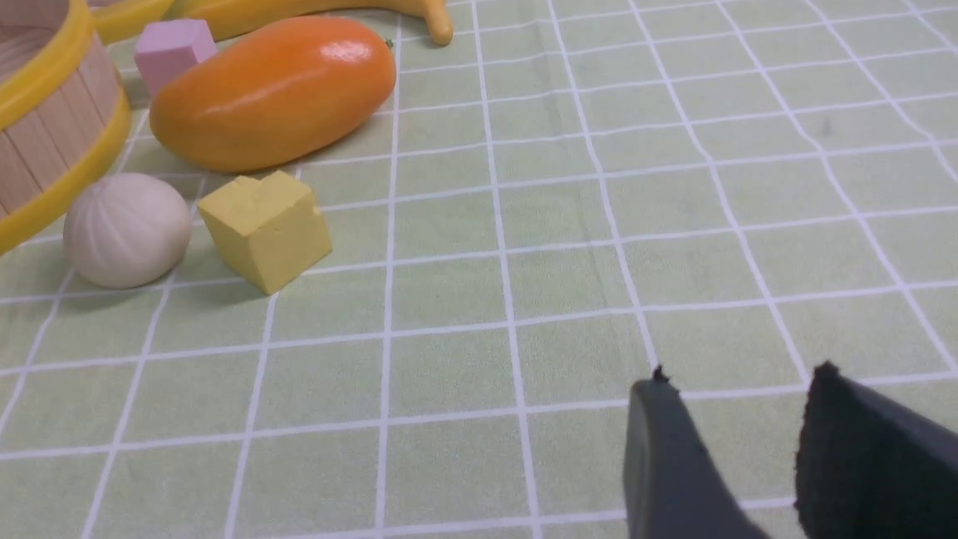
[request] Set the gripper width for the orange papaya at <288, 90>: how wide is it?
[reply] 6.2 cm
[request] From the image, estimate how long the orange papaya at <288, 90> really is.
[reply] 11.7 cm
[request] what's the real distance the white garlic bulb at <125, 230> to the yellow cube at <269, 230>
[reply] 6.1 cm
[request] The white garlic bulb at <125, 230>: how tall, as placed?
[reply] 4.0 cm
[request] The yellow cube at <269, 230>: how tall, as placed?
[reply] 3.5 cm
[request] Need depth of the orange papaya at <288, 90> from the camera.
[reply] 34.9 cm
